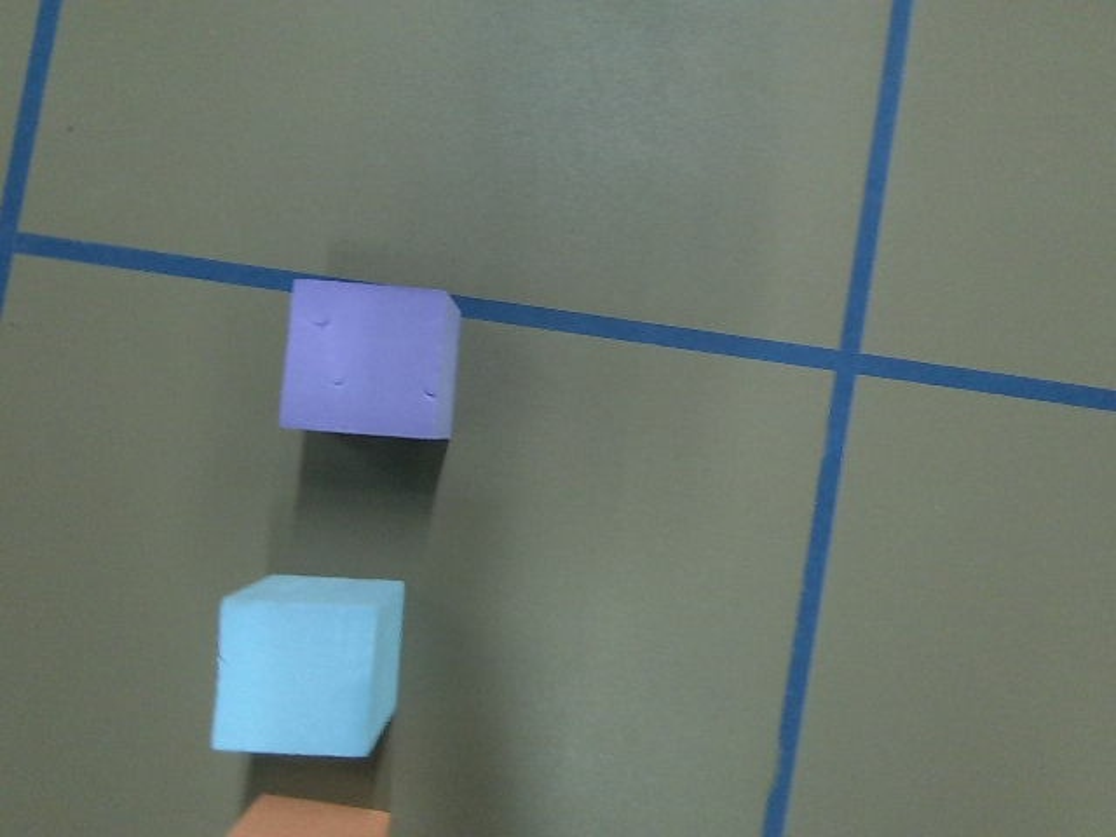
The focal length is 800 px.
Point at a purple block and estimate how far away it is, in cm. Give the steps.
Pixel: (370, 347)
Opposite edges: (364, 433), (377, 287)
Span in the image = √((377 − 364)² + (433 − 287)²) = 147 px
True span ≈ 5.8 cm
Distance = focal length × true span ÷ span in the image = 800 × 5.8 ÷ 147 = 31.6 cm
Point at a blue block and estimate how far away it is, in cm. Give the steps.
Pixel: (307, 658)
Opposite edges: (219, 660), (396, 671)
Span in the image = √((396 − 219)² + (671 − 660)²) = 177 px
True span ≈ 7.5 cm
Distance = focal length × true span ÷ span in the image = 800 × 7.5 ÷ 177 = 33.9 cm
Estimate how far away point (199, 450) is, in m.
0.375
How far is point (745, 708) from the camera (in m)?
0.378
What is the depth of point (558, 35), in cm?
38.5
